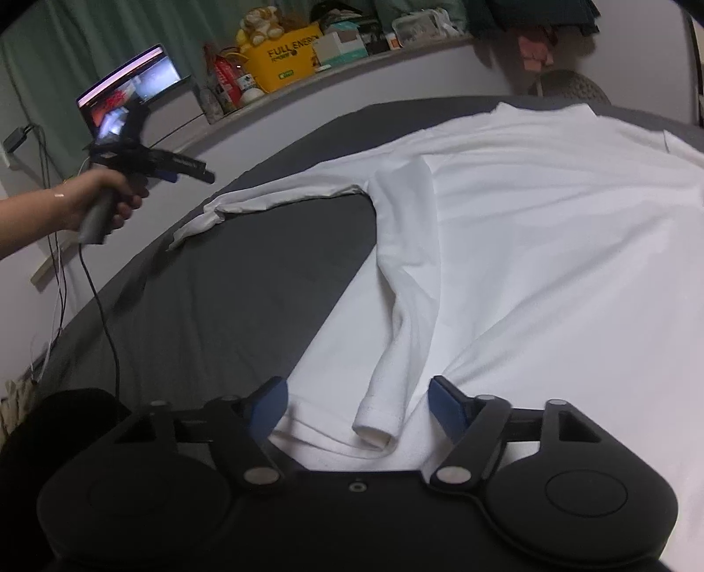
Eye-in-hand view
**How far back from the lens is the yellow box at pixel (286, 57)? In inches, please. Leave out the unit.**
39.9

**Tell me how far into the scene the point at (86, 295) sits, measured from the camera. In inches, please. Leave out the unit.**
25.0

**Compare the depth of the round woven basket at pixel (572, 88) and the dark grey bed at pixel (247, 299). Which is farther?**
round woven basket

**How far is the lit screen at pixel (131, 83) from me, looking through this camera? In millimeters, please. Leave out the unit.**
622

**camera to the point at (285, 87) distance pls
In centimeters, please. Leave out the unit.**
74.9

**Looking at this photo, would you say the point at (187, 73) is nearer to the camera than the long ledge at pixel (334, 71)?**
no

